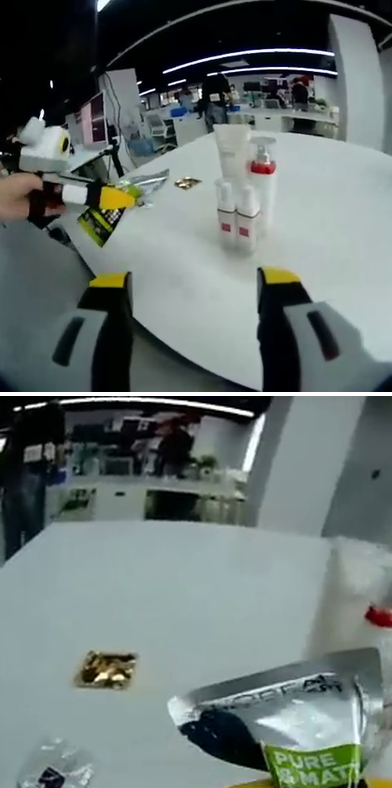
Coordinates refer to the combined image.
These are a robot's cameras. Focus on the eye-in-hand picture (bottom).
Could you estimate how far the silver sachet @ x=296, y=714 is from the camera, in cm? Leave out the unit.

9.6

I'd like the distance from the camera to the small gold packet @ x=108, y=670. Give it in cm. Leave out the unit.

34.0

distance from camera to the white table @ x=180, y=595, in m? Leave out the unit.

0.535

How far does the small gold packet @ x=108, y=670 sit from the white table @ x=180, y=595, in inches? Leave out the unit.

8.8

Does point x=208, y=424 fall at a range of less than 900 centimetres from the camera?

yes

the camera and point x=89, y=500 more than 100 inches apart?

yes

